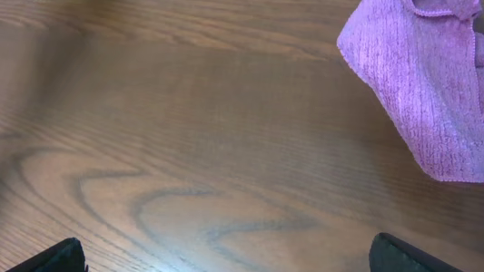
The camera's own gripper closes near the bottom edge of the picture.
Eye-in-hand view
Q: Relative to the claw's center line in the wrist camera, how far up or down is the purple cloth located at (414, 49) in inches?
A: 1.8 up
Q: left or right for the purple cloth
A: right
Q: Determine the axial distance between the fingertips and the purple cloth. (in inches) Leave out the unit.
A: 7.6
